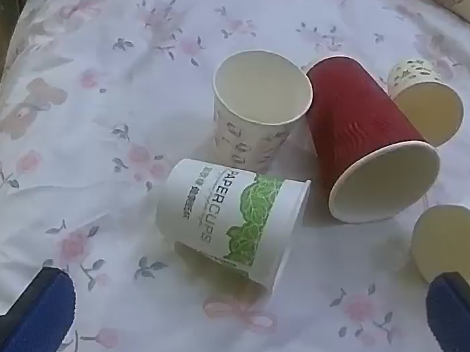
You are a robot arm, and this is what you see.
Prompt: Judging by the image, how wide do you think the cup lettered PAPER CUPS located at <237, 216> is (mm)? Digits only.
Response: 56

